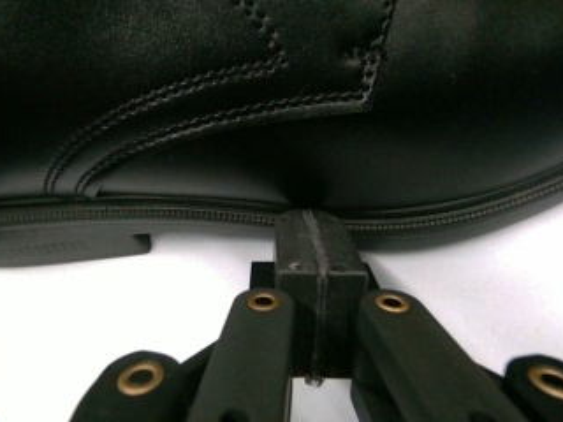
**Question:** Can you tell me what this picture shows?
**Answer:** A robot gripper with dark fingers is up against the side of a black shoe with stitched seams, on a white surface.

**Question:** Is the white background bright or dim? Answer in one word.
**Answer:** Bright

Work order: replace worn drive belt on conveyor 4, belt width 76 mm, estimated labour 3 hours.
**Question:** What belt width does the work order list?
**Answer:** The work order lists a belt width of 76 mm.

**Question:** How far away from the viewer does the spot at pixel (88, 268) sit?
**Answer:** It's roughly 17.0 cm from the lens.

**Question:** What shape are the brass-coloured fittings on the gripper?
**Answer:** They are round, like small rings.

**Question:** I need to know if the shoe at (264, 106) is closer than 5.1 cm to the camera. (yes/no)
**Answer:** No

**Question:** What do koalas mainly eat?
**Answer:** Koalas mainly eat eucalyptus leaves.

